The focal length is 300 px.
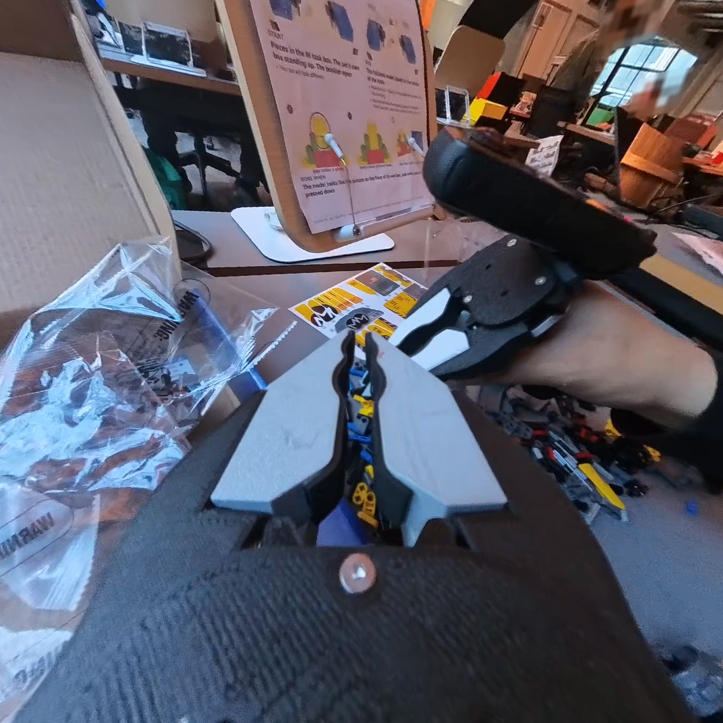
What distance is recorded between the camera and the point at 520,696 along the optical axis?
0.038 m

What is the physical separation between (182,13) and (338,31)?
1.330 metres

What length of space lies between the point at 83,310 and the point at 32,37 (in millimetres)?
274

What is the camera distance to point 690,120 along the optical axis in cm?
280.8

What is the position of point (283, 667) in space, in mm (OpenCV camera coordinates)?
(-10, 41, 41)

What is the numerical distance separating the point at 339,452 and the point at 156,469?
13.1 cm

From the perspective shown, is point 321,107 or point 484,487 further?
point 321,107

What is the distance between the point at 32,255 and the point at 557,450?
0.439 m

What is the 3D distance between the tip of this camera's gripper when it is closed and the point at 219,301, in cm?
9.5

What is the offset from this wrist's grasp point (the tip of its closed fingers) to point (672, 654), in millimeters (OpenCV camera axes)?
(172, 177, 16)

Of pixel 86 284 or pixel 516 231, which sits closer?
pixel 516 231

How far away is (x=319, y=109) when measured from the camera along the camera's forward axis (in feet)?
0.963

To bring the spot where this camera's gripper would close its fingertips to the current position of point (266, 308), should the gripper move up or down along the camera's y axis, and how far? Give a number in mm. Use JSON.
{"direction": "up", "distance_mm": 19}

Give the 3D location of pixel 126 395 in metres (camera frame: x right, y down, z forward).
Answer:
(-0.124, 0.018, 0.160)

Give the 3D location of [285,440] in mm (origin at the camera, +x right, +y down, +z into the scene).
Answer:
(-20, 20, 78)

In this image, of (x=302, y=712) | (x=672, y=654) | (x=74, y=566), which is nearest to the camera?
(x=302, y=712)

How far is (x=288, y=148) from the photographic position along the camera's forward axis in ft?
0.896

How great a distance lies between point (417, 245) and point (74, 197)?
1.454 ft

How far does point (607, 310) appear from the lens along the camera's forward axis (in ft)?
0.596

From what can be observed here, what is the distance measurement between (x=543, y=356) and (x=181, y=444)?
0.217m

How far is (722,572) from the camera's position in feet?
0.753

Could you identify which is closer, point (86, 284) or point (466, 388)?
point (86, 284)

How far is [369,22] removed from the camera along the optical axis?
1.076 feet

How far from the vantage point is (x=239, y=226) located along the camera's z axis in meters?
0.443

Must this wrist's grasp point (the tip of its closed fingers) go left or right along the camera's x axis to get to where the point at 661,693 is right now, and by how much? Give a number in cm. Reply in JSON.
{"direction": "right", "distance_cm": 4.1}

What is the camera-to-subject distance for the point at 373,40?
13.19 inches

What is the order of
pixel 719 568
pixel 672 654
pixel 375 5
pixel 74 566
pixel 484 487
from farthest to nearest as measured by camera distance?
pixel 375 5, pixel 719 568, pixel 672 654, pixel 74 566, pixel 484 487
